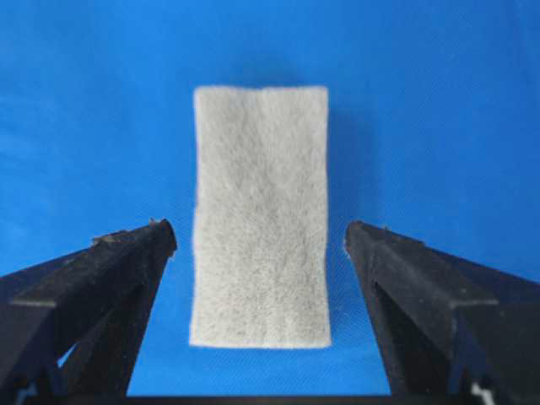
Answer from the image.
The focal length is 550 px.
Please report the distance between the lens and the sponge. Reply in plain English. It's about 23.8 cm away.
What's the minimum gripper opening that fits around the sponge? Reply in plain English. 5.8 cm or so.
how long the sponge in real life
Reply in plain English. I'd put the sponge at 11.4 cm.
